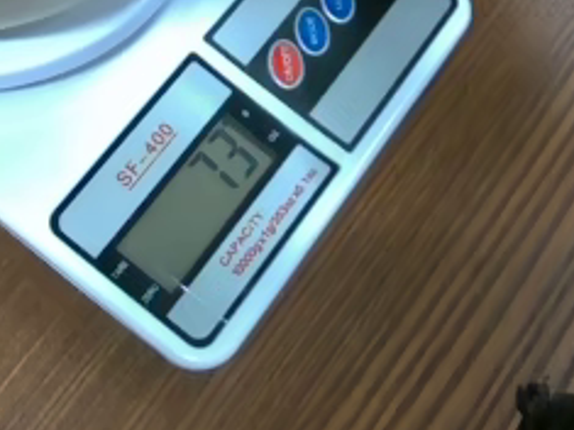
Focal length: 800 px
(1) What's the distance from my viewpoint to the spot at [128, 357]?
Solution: 0.229 metres from the camera.
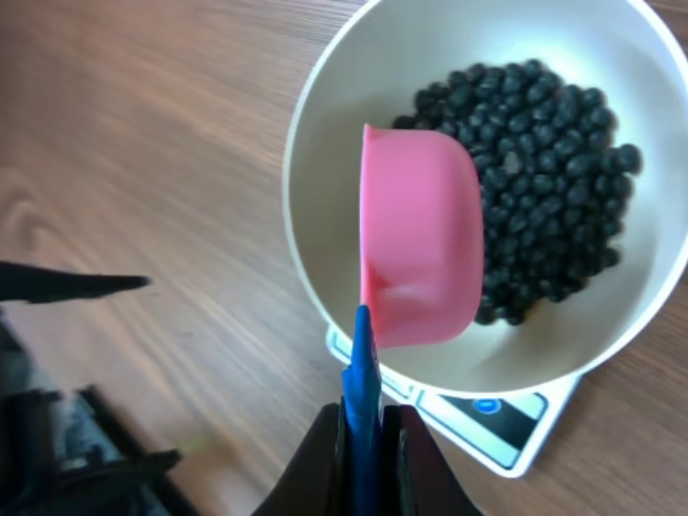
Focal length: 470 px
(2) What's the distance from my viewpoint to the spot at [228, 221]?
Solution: 0.409 metres from the camera.
